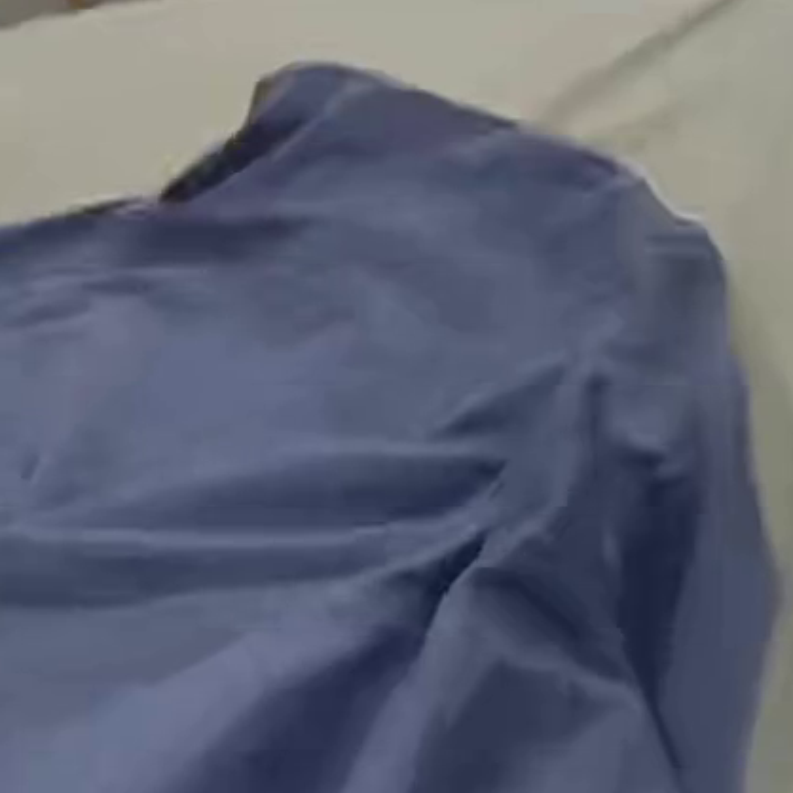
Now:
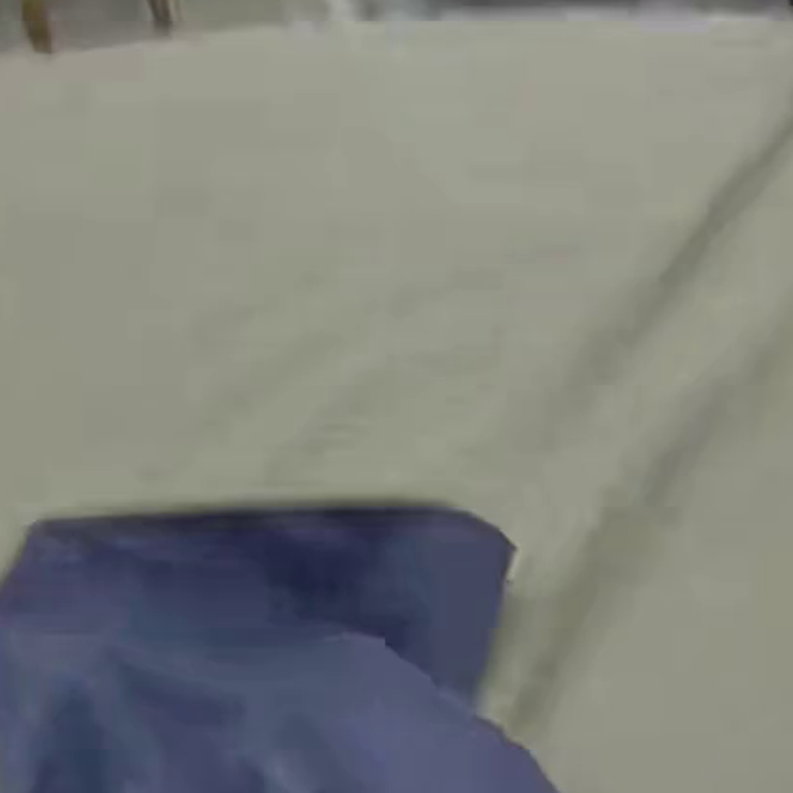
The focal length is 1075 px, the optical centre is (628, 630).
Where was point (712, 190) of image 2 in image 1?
[654, 41]
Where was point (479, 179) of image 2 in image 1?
[479, 44]
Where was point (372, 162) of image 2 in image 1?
[397, 40]
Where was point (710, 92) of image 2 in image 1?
out of view
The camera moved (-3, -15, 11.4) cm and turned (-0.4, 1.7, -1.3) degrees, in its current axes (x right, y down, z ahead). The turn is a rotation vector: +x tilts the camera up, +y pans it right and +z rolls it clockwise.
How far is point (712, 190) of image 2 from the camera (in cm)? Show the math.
Match in image 1: (654, 41)
Lens distortion: too large to triangulate
Depth by eye ≈ 44.2 cm
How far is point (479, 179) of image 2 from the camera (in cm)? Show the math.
Match in image 1: (479, 44)
Lens distortion: too large to triangulate
Depth by eye ≈ 45.3 cm
